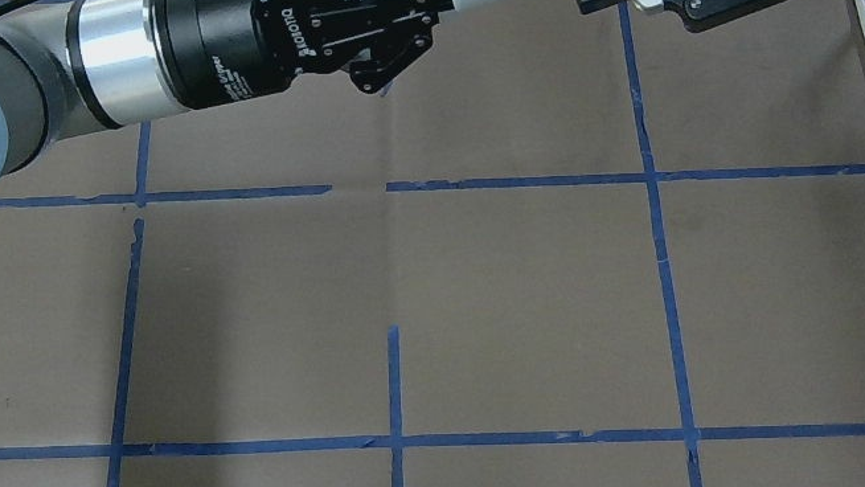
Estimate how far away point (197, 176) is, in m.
0.90
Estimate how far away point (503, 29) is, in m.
0.95
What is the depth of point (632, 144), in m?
0.89
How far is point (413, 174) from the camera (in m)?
0.89
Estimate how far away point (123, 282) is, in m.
0.86
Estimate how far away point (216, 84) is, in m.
0.50
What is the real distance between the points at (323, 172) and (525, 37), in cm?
25.2
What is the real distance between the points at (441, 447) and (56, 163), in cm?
46.4
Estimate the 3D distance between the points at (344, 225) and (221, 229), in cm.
11.6
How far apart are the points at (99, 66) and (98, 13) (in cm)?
2.9
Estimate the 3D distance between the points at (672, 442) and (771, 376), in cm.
10.7
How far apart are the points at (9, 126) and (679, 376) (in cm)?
59.4
